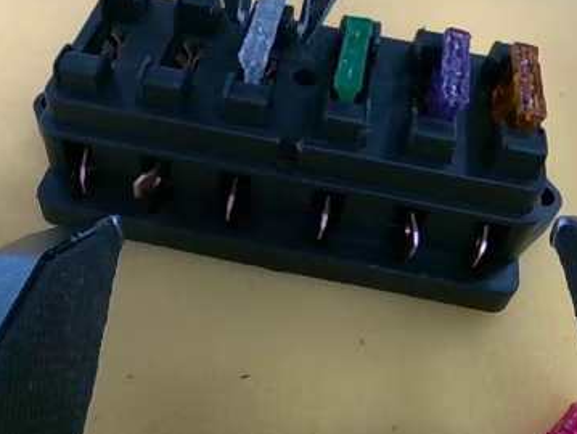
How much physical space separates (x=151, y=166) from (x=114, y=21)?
0.033 meters

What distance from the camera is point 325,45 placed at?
0.415ft

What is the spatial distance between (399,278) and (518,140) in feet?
0.112

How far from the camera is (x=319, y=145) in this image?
11.2 centimetres

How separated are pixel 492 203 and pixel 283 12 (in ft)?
0.178

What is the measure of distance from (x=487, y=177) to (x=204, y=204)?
0.175 ft

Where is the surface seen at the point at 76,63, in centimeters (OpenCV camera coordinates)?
(-3.8, -2.8, 11.1)

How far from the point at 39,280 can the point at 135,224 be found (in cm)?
5.5

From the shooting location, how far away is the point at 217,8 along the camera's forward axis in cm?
12.4

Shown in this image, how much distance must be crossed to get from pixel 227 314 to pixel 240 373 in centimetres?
1.3

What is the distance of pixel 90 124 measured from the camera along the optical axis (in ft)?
0.380

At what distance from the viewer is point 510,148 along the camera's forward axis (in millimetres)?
110

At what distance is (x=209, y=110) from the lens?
4.49 inches

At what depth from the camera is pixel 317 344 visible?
0.403 feet

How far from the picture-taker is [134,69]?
0.388 ft

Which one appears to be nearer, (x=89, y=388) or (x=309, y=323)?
(x=89, y=388)

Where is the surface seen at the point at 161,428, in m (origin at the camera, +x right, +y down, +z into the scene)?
(-0.022, 0.036, 0.110)

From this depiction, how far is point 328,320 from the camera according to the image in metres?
0.126

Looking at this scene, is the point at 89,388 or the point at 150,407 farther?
the point at 150,407

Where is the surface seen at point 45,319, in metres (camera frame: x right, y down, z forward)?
(-0.027, 0.011, 0.071)
